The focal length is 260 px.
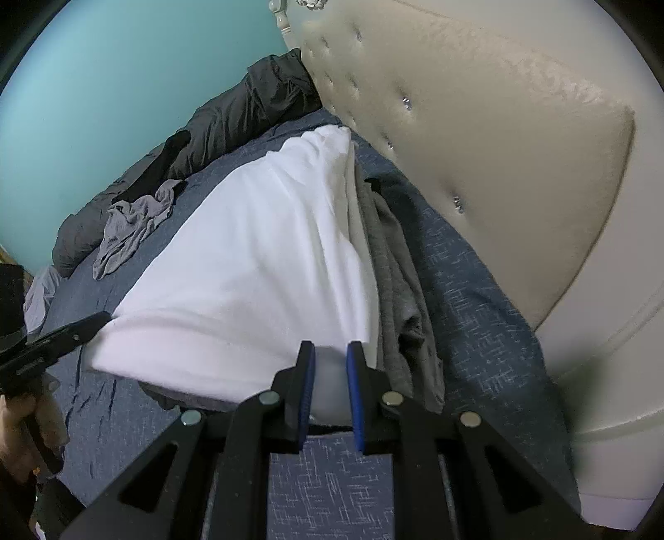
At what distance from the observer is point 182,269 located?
0.174 metres

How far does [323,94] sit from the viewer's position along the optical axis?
2.082ft

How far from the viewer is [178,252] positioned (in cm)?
19.2

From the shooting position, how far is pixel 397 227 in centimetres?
26.1

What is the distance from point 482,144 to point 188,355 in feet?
0.819

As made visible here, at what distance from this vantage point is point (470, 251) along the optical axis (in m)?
0.248

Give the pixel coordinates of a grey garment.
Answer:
(394, 270)

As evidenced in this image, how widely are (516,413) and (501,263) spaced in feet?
0.450

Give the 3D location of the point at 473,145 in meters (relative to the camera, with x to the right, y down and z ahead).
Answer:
(0.117, -0.115, 0.165)

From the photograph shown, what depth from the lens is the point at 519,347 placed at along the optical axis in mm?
176

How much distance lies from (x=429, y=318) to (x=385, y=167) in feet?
0.949

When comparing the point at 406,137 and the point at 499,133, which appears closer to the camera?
the point at 499,133

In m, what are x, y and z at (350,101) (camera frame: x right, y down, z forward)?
(0.037, -0.376, 0.428)

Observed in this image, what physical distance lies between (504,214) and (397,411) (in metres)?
0.185

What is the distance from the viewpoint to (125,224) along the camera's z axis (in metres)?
0.710

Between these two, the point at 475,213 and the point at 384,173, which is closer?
the point at 475,213

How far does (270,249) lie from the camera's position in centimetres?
15.7

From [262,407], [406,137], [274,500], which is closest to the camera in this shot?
[262,407]
